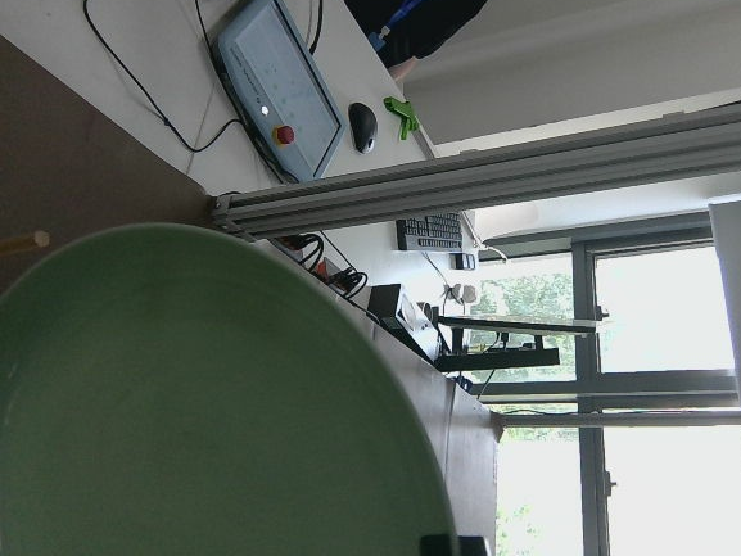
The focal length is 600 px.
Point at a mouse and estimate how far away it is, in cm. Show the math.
Pixel: (361, 116)
Edge pixels: (360, 102), (368, 152)
Size in the image = sqrt((368 - 360)^2 + (152 - 102)^2) = 51 px
Actual size: about 10.5 cm
Distance from the camera = focal length * actual size / size in the image = 600 * 10.5 / 51 = 123.5 cm
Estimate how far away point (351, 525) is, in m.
0.195
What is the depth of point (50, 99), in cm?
52.7
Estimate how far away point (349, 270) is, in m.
1.064
